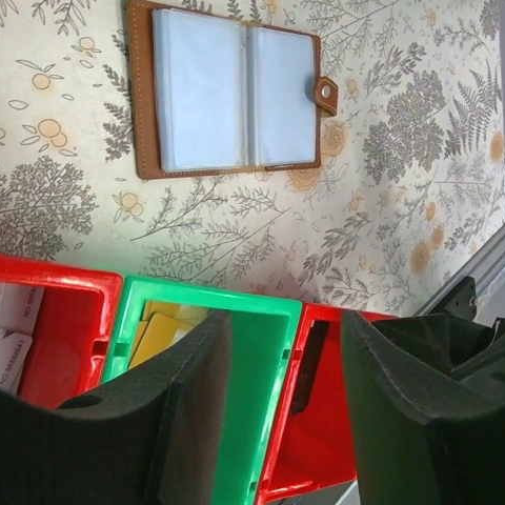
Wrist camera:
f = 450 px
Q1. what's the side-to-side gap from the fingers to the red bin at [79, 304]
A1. 100 millimetres to the left

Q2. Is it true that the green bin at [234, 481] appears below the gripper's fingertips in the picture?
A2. yes

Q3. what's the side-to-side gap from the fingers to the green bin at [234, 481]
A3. 37 millimetres to the left

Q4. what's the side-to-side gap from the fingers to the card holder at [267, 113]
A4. 17 millimetres to the left

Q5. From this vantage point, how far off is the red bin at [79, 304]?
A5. 215 millimetres

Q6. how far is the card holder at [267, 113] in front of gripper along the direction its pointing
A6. 212 millimetres

